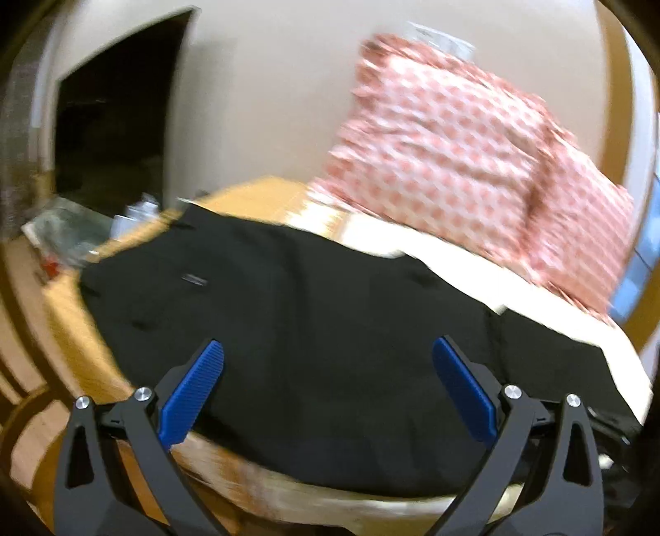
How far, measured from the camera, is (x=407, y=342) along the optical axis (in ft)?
0.645

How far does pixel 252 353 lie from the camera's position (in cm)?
14.7

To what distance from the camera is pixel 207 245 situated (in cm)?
23.1

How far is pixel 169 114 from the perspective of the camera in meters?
0.463

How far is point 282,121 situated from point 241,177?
0.669 ft

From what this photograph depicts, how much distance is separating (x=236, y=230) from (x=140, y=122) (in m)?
0.586

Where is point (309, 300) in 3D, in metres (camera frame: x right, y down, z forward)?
(-0.016, 0.025, 0.202)

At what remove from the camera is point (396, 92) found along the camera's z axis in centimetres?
42.1

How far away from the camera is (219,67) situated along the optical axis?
51.6cm

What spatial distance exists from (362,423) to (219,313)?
12.1 cm

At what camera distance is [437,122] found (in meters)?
0.414

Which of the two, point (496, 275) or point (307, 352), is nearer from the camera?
point (307, 352)

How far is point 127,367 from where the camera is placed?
112 millimetres

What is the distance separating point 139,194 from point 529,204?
1.079 m

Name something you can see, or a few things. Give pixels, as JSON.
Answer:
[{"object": "dark screen", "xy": [116, 124]}]

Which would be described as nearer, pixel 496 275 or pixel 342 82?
pixel 496 275

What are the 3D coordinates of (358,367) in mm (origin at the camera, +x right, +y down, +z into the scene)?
(20, 68, 165)

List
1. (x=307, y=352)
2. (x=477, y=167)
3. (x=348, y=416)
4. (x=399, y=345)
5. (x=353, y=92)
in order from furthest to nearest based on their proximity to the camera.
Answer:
(x=353, y=92) → (x=477, y=167) → (x=399, y=345) → (x=307, y=352) → (x=348, y=416)
